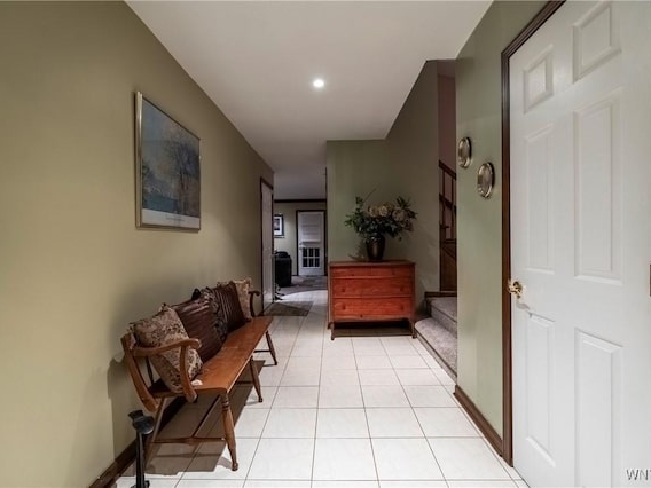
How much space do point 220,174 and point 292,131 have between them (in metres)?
1.21

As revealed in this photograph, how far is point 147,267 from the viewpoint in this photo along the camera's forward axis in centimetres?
196

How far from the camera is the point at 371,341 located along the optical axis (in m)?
3.77

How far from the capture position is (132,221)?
180 centimetres

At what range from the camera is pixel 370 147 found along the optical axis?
467cm

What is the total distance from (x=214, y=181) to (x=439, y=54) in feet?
7.23

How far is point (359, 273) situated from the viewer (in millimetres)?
3856

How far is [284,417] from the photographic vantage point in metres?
2.16

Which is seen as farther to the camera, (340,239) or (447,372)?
(340,239)

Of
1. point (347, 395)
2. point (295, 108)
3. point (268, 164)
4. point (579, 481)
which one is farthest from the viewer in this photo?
point (268, 164)

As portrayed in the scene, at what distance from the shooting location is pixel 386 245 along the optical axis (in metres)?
4.70

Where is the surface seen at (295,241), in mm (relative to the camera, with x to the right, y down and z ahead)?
(-1018, -93, 10730)

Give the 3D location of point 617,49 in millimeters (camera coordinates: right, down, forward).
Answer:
(911, -607, 1000)

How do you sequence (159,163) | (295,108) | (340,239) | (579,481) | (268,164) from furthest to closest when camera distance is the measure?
(268,164) > (340,239) > (295,108) > (159,163) > (579,481)

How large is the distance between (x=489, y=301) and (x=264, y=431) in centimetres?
158

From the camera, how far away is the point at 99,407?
1.54m

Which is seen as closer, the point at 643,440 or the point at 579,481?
the point at 643,440

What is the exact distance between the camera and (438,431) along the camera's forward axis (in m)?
1.97

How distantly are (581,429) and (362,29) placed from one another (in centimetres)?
232

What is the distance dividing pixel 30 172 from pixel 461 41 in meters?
2.47

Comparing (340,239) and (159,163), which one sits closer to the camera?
(159,163)

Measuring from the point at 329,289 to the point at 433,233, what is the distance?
173cm

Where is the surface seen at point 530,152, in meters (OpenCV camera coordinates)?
(0.93, -0.42, 1.46)
